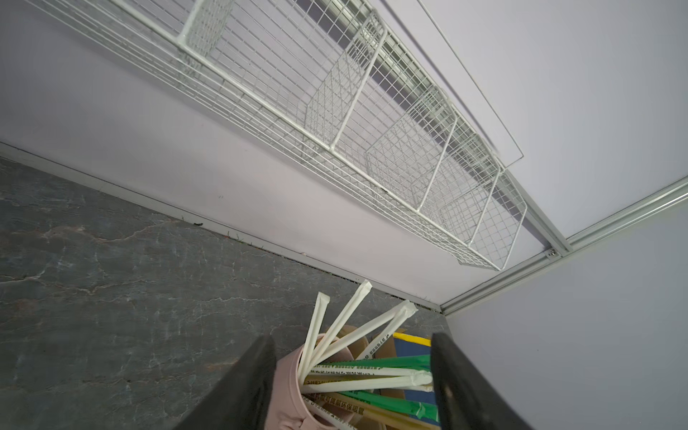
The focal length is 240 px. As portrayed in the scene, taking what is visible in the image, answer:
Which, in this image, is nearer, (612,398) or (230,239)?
(230,239)

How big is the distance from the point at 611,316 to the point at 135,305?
0.92m

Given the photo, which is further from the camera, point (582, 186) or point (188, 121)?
point (582, 186)

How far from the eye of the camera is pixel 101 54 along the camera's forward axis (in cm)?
27.6

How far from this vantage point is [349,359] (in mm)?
322

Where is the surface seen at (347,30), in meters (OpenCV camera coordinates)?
(-0.001, -0.195, 0.278)

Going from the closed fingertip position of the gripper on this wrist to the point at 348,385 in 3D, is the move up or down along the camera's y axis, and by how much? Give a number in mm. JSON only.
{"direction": "down", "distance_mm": 139}

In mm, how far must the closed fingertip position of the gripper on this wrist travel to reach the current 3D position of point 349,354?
263

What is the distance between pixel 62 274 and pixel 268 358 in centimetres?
34.9

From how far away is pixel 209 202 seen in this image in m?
0.43

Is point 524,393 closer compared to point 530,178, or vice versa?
point 530,178

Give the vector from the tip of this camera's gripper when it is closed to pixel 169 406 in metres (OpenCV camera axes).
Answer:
(-0.200, 0.153, 0.177)

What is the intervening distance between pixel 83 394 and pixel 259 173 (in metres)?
0.30

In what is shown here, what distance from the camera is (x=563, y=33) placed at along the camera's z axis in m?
0.31

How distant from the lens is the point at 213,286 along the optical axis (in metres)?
0.37

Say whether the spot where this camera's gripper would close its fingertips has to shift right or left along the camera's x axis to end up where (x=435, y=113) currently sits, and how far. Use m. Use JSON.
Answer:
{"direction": "right", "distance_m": 0.126}

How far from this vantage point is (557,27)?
11.94 inches

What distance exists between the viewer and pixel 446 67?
0.32 m

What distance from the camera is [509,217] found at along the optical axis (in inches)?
22.87

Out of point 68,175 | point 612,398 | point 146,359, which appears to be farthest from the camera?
point 612,398

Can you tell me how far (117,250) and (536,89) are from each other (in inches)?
24.59

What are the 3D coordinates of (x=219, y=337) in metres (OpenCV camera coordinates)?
(-0.182, 0.166, 0.340)

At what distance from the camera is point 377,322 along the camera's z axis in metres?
0.32

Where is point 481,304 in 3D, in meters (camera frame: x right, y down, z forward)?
(0.433, 0.283, 0.787)

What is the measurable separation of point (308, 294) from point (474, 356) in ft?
1.97

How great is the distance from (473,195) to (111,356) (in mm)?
589

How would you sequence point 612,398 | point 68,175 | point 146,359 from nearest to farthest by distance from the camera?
point 146,359, point 68,175, point 612,398
